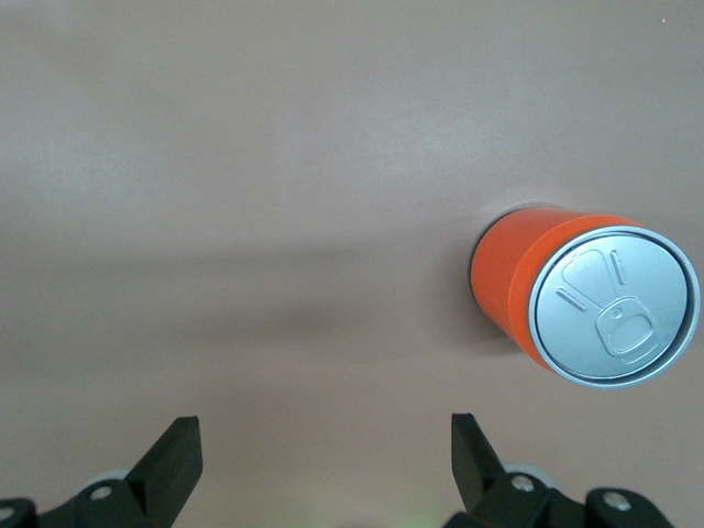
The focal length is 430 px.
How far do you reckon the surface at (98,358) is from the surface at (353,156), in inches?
19.8 in
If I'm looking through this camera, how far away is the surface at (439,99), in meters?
0.573 m
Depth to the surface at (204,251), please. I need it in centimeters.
62.4 cm
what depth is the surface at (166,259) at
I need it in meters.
0.628 m
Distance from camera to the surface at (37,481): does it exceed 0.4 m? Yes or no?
Yes
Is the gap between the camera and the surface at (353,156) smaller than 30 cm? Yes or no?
No
